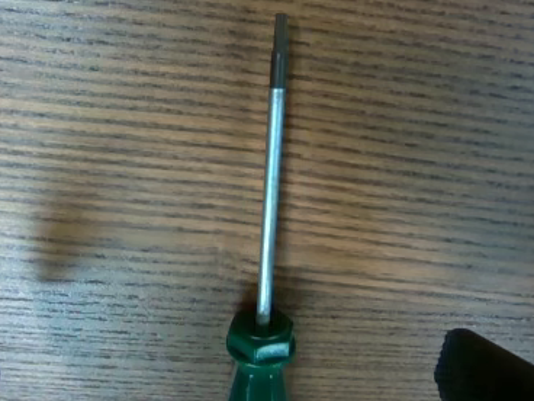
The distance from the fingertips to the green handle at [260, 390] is 0.8 in.
